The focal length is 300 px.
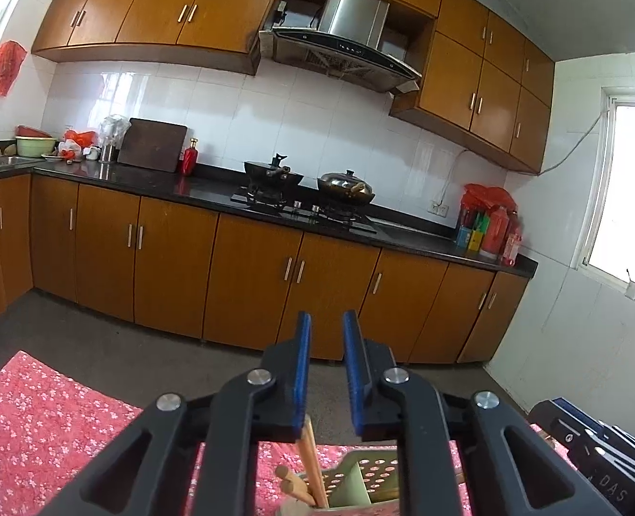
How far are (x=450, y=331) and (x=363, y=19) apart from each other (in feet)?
6.26

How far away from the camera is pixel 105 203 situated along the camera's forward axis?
1109 mm

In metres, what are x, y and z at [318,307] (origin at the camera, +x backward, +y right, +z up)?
(-1.449, 0.007, -0.243)

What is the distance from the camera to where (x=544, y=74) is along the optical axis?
1391mm

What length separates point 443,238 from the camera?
2.00 meters

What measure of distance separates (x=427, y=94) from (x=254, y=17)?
1.02 metres

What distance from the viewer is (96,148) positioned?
4.596 feet

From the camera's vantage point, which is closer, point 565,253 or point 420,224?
point 565,253

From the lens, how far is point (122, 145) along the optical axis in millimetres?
1460

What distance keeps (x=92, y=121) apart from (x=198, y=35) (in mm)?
1013

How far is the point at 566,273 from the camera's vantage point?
1.37 m

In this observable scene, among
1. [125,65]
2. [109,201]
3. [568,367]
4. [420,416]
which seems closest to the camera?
[420,416]

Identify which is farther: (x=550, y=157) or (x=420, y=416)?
(x=550, y=157)

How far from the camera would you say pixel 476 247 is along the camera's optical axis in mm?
1850

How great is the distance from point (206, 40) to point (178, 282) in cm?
121.9

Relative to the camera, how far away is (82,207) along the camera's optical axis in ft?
3.57

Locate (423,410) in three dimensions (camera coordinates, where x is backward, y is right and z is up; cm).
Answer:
(-6.3, 2.6, -3.8)
